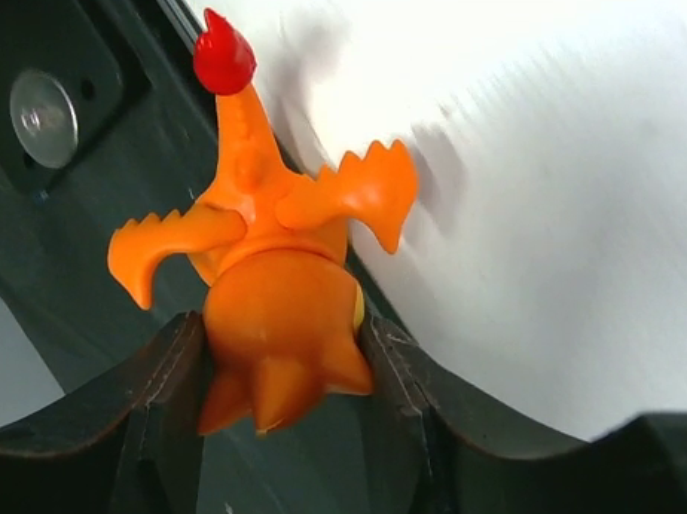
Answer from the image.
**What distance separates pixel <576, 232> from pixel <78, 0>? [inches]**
6

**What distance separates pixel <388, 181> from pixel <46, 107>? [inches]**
5

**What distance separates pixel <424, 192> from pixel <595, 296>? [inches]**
2

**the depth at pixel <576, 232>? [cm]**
13

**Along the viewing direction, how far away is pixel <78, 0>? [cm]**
16

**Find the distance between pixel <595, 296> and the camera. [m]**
0.14

